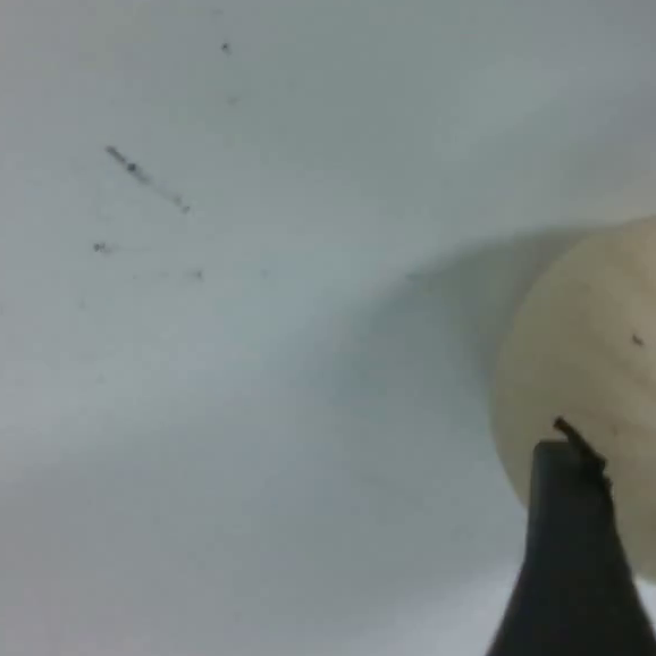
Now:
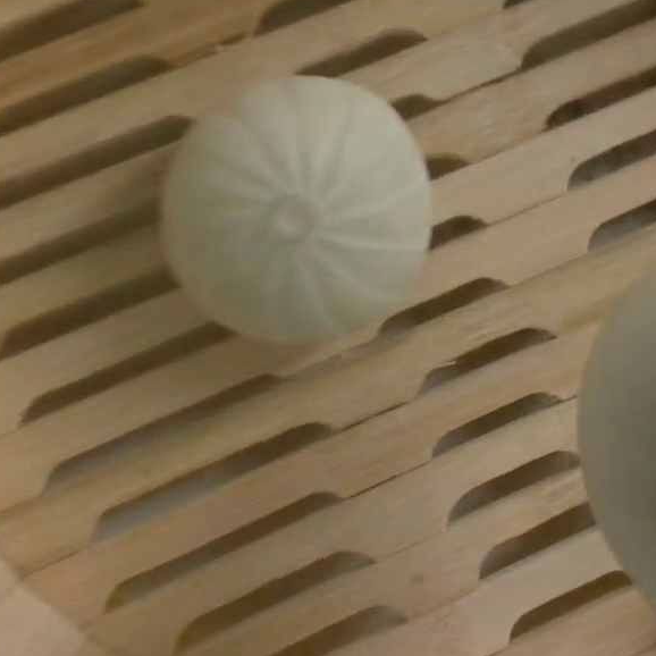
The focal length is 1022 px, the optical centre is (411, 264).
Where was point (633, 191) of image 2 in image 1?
out of view
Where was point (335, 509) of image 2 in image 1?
out of view
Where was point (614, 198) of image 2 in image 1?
out of view
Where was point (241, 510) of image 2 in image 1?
out of view
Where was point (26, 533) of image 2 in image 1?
out of view
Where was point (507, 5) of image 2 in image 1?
out of view
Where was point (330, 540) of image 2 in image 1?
out of view
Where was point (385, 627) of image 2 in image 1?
out of view
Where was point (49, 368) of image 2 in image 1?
out of view
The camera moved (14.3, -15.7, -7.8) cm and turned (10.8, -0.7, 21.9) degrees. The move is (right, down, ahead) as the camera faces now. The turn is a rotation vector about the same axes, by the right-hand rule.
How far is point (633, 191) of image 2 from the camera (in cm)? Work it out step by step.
Same point in image 1: out of view, so can't triangulate
Depth ≈ 21.8 cm
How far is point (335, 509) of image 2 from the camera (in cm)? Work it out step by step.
Same point in image 1: out of view, so can't triangulate
Depth ≈ 21.3 cm
